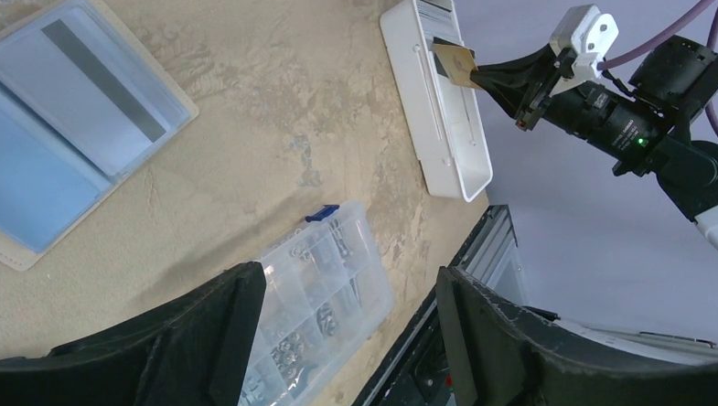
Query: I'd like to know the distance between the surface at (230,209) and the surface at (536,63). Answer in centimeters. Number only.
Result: 33.1
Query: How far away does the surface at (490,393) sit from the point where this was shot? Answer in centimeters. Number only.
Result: 8.7
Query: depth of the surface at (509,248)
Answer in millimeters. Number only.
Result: 765
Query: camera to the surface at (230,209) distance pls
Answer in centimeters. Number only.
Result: 34.2
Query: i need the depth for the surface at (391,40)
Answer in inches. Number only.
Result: 19.5
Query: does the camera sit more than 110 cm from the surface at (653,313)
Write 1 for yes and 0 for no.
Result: 0
